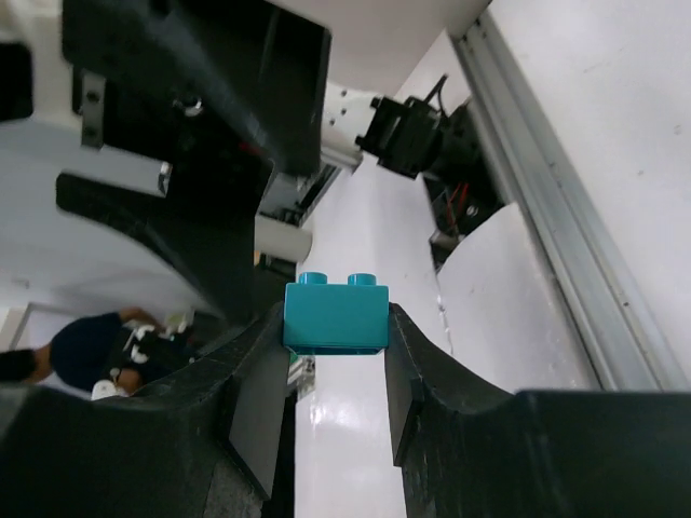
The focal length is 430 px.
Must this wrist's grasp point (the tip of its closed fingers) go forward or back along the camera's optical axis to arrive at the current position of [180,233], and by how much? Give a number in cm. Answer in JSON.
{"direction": "forward", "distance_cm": 6.4}

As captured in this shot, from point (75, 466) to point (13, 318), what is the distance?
3.139 metres

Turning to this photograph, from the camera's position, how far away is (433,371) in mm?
84

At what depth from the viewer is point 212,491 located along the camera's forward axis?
0.232 feet

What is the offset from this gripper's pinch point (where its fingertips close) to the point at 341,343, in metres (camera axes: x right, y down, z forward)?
(0.002, 0.007, -0.025)

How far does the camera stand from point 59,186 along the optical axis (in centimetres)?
20.4

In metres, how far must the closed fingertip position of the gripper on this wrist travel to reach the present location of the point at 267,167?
0.107

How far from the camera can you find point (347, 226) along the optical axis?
85.6 centimetres

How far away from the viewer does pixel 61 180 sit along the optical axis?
0.204m

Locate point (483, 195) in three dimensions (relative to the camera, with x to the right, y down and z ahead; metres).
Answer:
(0.156, -0.073, 0.514)

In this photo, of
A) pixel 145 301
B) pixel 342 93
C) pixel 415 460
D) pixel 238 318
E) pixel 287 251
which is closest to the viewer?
pixel 415 460

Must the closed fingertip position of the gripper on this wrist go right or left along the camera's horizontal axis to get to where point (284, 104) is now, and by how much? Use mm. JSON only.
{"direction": "left", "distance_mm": 19}

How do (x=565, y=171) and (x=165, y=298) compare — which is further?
(x=165, y=298)

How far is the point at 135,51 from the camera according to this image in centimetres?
17.4

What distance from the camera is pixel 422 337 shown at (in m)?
0.106

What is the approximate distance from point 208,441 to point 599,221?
0.403 metres

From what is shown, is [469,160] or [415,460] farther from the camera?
[469,160]

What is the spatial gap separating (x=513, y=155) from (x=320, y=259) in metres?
0.523

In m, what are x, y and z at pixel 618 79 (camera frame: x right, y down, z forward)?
(0.251, -0.169, 0.400)

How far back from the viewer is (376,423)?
595 mm

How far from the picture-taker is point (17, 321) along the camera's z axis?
243.6 cm

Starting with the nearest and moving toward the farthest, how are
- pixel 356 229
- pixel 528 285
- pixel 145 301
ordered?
pixel 528 285
pixel 356 229
pixel 145 301

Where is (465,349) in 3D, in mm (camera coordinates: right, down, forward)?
(125, 105, 477)

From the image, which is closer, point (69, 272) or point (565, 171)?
point (565, 171)

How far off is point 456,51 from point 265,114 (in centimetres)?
62.0

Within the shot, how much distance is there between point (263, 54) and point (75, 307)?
3.184 meters

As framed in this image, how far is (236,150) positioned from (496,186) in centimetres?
36.5
